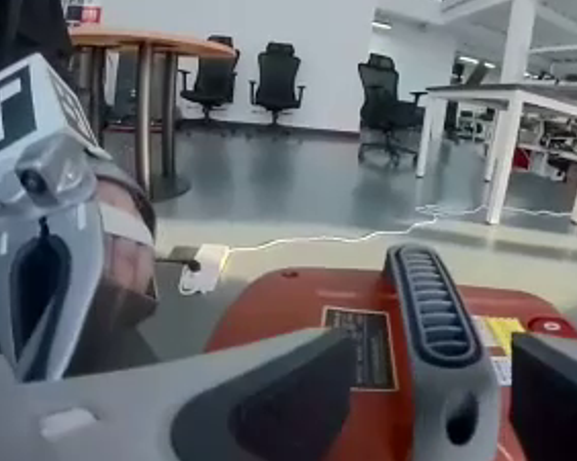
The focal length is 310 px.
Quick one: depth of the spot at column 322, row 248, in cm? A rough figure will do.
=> Close to 116 centimeters.
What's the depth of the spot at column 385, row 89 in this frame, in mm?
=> I'd say 2756 millimeters.
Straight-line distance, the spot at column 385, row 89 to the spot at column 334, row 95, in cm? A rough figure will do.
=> Roughly 126 centimeters in a straight line.
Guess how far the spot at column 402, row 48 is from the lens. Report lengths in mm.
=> Close to 5334 millimeters.
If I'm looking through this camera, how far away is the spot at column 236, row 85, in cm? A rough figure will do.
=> The depth is 378 centimeters.
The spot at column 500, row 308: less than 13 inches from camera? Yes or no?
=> yes
